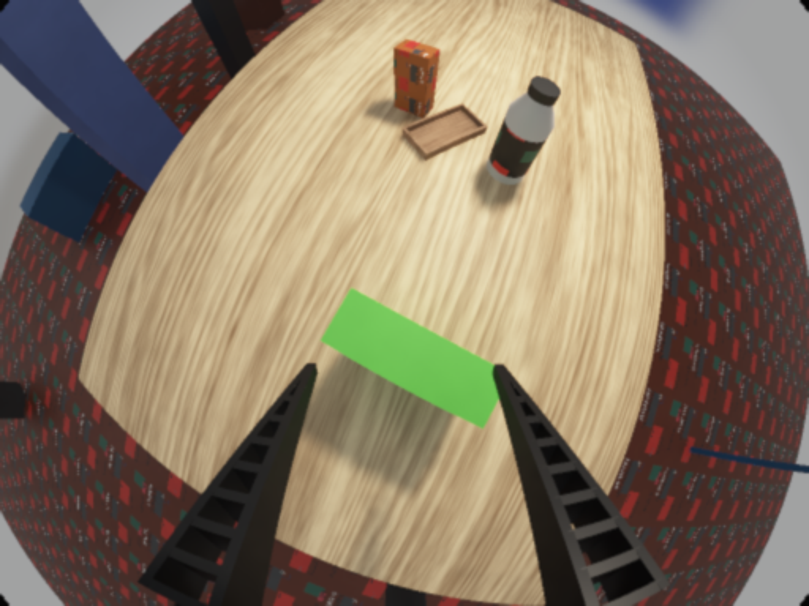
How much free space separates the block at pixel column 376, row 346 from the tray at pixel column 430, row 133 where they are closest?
about 197 mm
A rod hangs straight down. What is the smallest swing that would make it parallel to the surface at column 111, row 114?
about 0°
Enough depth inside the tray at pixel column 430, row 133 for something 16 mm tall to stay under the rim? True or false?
false
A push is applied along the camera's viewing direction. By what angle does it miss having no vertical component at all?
about 79°
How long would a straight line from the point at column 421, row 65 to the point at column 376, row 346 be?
about 307 mm
